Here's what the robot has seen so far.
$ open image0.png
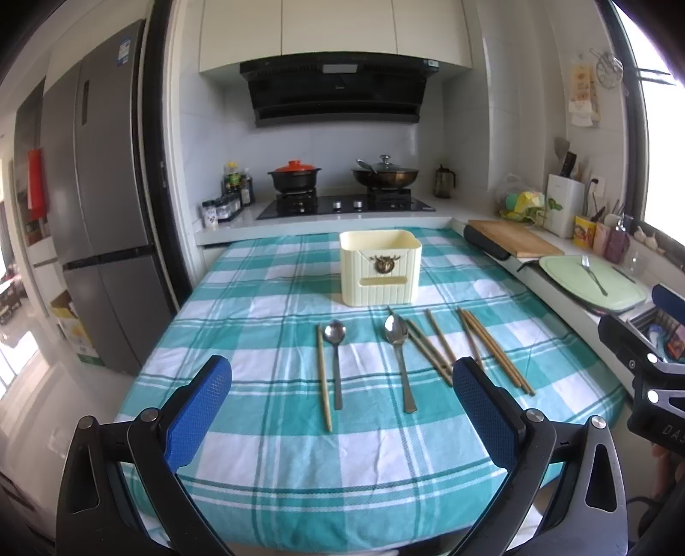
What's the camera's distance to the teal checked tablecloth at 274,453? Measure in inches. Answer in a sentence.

The image puts the teal checked tablecloth at 274,453 at a depth of 10.3 inches.

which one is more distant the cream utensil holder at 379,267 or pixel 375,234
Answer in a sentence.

As for the cream utensil holder at 379,267 and pixel 375,234, the farther away is pixel 375,234.

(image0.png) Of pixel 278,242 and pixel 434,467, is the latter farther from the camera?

no

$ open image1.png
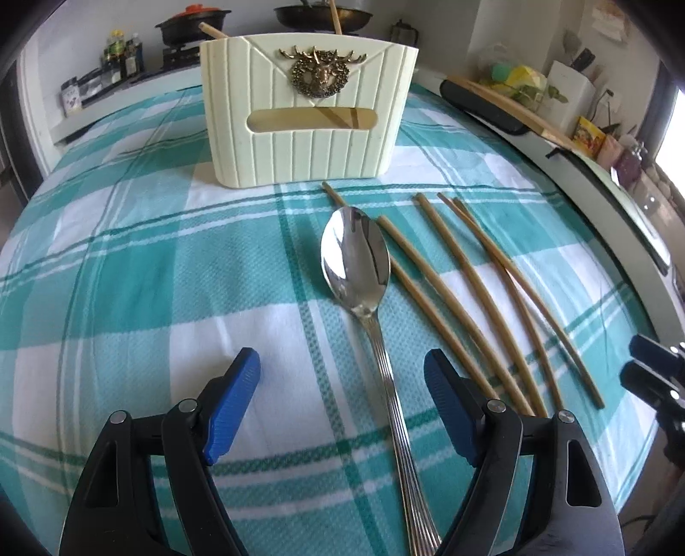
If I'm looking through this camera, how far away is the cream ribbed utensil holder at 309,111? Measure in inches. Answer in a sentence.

From where the picture was taken, the cream ribbed utensil holder at 309,111 is about 6.3 inches away.

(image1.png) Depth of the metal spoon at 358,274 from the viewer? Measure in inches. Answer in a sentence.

The metal spoon at 358,274 lies at roughly 5.7 inches from the camera.

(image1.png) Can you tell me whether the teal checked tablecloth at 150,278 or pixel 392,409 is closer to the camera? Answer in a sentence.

Checking the teal checked tablecloth at 150,278 against pixel 392,409, the one with less depth is pixel 392,409.

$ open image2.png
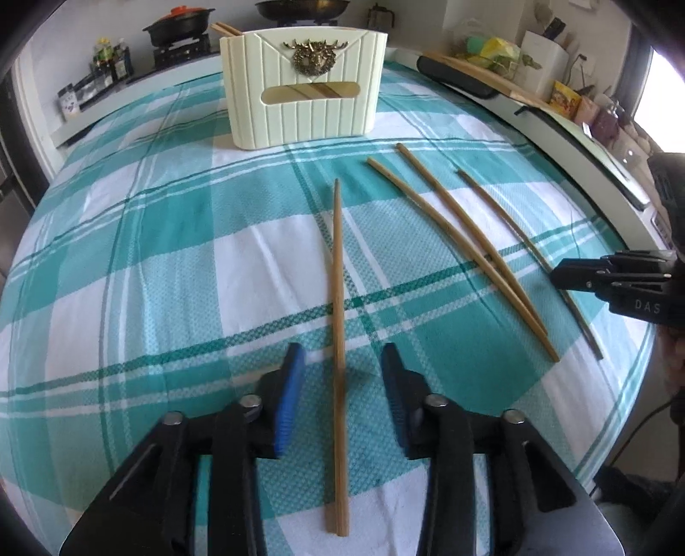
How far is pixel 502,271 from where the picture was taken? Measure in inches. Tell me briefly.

The distance between the lens and pixel 502,271 is 6.8 inches.

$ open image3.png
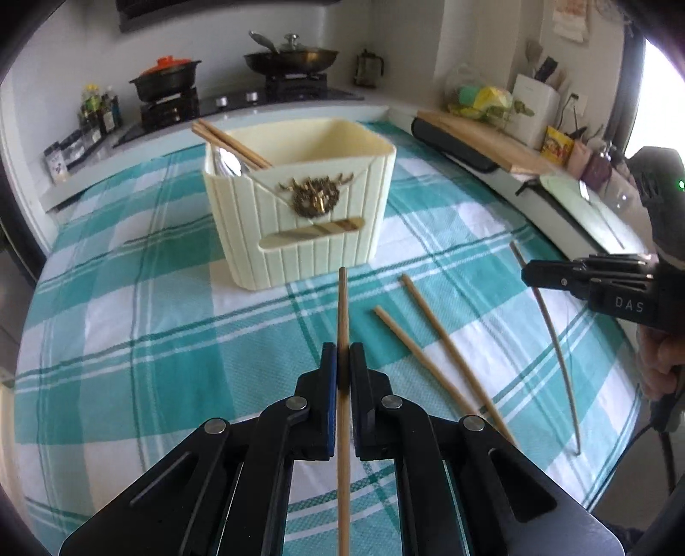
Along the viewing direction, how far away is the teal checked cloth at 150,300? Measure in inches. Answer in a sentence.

The camera's distance to the teal checked cloth at 150,300 comes out to 9.1 inches.

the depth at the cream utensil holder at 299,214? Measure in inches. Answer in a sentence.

The estimated depth of the cream utensil holder at 299,214 from the camera is 8.0 inches.

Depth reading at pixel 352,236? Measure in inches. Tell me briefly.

The camera's distance to pixel 352,236 comes out to 9.7 inches.

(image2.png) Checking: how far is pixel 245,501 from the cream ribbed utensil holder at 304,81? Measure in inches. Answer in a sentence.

The Euclidean distance from pixel 245,501 to the cream ribbed utensil holder at 304,81 measures 10.9 inches.

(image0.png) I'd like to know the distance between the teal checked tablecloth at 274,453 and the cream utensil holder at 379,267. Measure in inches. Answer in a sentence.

Measured point to point, the teal checked tablecloth at 274,453 and the cream utensil holder at 379,267 are 14.7 inches apart.

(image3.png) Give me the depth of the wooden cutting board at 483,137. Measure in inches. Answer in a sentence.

Measured from the camera, the wooden cutting board at 483,137 is 18.4 inches away.

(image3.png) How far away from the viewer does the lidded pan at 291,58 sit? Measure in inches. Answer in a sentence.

The distance between the lens and the lidded pan at 291,58 is 21.9 inches.

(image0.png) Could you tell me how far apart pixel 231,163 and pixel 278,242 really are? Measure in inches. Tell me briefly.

The estimated distance from pixel 278,242 to pixel 231,163 is 26.3 inches.

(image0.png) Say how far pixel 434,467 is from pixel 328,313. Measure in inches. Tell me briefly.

As the crow flies, pixel 434,467 to pixel 328,313 is 14.0 inches.

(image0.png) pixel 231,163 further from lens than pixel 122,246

yes

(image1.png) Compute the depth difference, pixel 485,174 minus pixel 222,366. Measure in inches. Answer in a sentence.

Measured from the camera, pixel 485,174 sits behind pixel 222,366 by 6.1 inches.

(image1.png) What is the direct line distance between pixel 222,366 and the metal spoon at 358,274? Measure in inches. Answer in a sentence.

The metal spoon at 358,274 lies at a distance from pixel 222,366 of about 3.4 inches.

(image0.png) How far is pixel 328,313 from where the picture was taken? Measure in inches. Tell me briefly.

The image puts pixel 328,313 at a depth of 20.8 inches.

